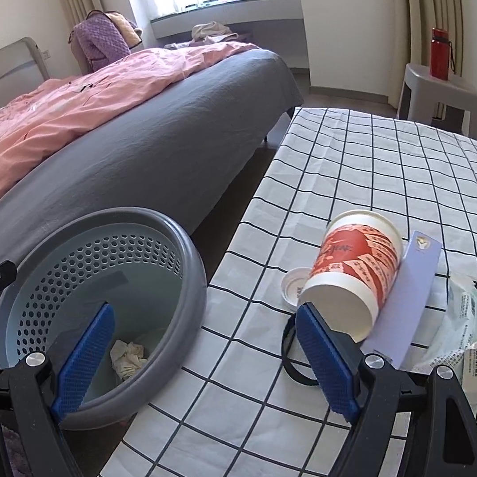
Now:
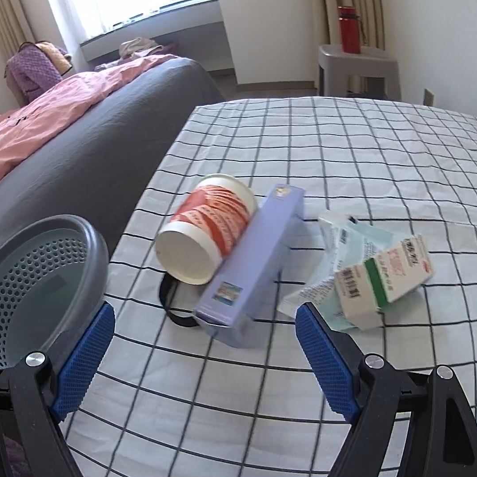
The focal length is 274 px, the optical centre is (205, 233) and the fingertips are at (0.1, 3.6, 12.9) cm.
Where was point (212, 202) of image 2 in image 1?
[375, 252]
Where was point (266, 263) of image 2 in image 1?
[416, 327]
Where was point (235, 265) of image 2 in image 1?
[389, 326]
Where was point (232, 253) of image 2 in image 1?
[384, 311]
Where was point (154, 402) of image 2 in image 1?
[257, 466]
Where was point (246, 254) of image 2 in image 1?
[399, 314]
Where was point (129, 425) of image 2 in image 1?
out of view
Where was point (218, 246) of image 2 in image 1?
[379, 306]
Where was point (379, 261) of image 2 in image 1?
out of view
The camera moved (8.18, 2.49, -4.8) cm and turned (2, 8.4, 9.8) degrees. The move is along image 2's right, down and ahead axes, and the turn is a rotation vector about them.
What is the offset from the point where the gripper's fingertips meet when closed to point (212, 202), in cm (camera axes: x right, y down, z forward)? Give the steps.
Same point in image 1: (375, 252)
Lens distortion: too large to triangulate
Depth by eye ≈ 21.4 cm
Right of the camera = (x − centre x) × depth ÷ focal length = (212 − 205) × 21.4 ÷ 274 = 0.5 cm
Down from the camera = (y − centre y) × depth ÷ focal length = (202 − 233) × 21.4 ÷ 274 = -2.4 cm
Offset = (right, down, depth) − fingertips = (0.5, -2.4, 21.4) − (0.1, 3.6, 12.9) = (0.4, -6.0, 8.5) cm
Would closing now pinch that exact spot? no
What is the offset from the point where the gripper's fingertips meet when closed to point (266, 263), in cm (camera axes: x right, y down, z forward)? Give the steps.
Same point in image 1: (416, 327)
Lens distortion: too large to triangulate
Depth by eye ≈ 19.7 cm
Right of the camera = (x − centre x) × depth ÷ focal length = (266 − 205) × 19.7 ÷ 274 = 4.4 cm
Down from the camera = (y − centre y) × depth ÷ focal length = (263 − 233) × 19.7 ÷ 274 = 2.2 cm
Offset = (right, down, depth) − fingertips = (4.4, 2.2, 19.7) − (0.1, 3.6, 12.9) = (4.3, -1.4, 6.8) cm
Would closing now pinch that exact spot? no
